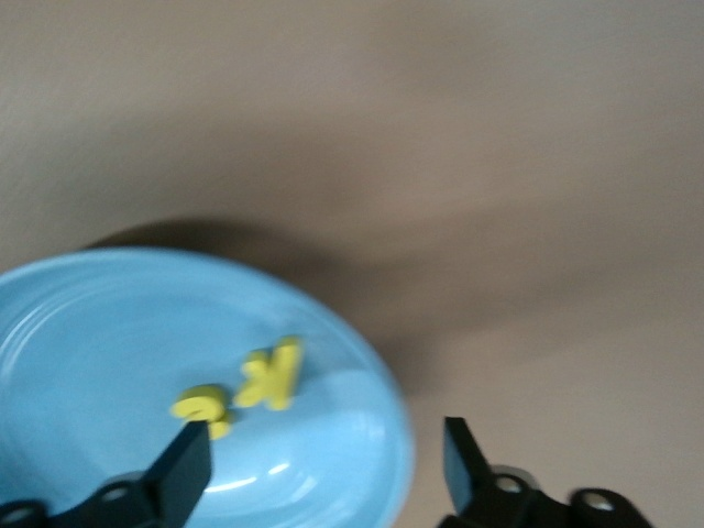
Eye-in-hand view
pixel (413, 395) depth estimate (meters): 0.199
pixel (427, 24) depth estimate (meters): 0.137
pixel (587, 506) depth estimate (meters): 0.096
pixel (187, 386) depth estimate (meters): 0.183
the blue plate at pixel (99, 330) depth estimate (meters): 0.169
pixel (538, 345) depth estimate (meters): 0.192
